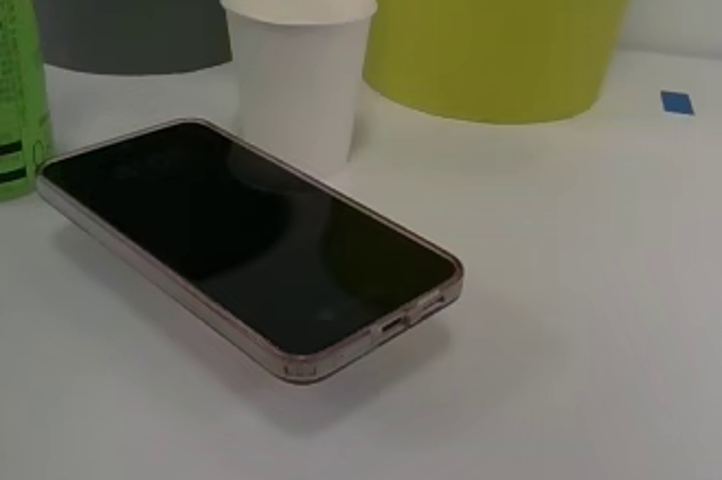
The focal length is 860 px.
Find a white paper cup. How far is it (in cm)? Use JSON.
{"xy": [299, 62], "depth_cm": 38.2}
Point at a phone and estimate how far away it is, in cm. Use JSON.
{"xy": [299, 277], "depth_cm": 28.2}
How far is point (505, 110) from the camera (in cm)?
50.3
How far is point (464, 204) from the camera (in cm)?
41.8
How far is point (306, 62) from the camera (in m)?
0.383
